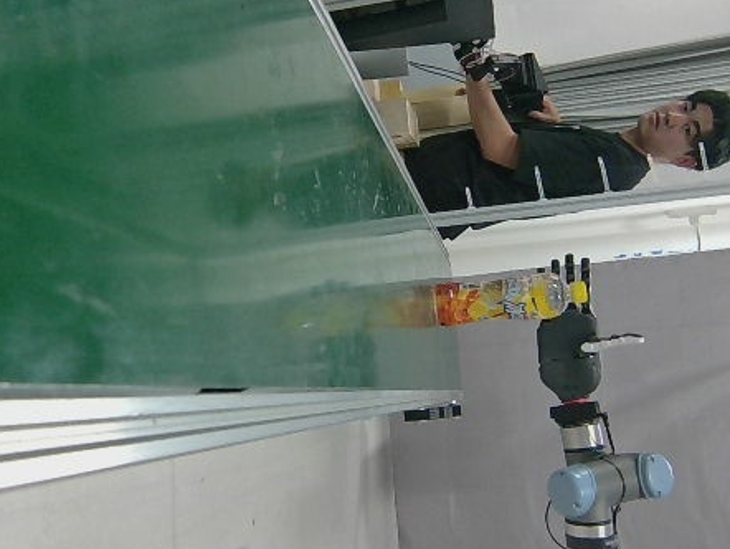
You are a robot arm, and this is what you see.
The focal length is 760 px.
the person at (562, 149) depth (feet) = 6.2
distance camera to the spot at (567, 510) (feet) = 4.0
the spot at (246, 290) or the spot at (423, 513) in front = spot at (246, 290)
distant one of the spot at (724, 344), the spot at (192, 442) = spot at (724, 344)
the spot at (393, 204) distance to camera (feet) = 2.6
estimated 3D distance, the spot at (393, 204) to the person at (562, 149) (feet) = 4.0
